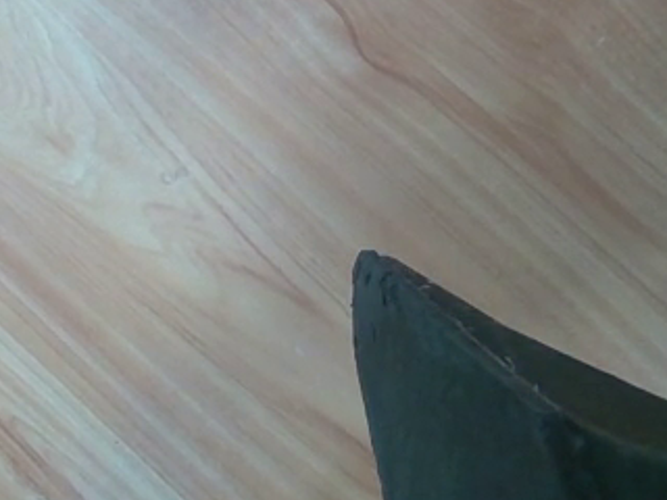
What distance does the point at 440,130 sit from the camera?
0.217 m

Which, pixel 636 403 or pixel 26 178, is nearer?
pixel 636 403

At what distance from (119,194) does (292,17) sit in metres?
0.072

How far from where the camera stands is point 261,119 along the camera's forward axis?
22.7 centimetres

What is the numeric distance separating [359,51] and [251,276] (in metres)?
0.069

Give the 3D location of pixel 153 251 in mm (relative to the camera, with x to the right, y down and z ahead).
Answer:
(-51, 0, 250)

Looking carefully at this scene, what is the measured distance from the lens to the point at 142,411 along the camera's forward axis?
0.899 feet

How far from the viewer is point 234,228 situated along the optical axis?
0.241 m

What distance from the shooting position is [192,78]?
8.93 inches

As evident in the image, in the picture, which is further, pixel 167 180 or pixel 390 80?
pixel 167 180

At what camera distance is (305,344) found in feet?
0.818

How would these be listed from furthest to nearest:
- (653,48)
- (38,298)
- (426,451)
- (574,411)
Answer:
(38,298)
(653,48)
(426,451)
(574,411)

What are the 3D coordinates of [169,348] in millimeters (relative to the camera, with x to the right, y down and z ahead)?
(-48, 29, 262)

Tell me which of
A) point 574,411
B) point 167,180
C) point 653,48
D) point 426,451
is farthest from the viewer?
point 167,180

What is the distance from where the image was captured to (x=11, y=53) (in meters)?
0.237

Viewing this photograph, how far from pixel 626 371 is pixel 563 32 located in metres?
0.080

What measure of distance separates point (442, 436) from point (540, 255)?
4.67 inches

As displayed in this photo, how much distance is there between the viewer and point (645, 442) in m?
0.079

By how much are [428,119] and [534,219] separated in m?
0.033

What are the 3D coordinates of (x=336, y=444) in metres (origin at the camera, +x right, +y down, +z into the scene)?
(-0.001, 0.053, 0.259)

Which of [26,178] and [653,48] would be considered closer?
[653,48]

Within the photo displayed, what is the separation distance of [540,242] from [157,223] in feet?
0.322

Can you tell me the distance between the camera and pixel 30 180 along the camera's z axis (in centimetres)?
25.2
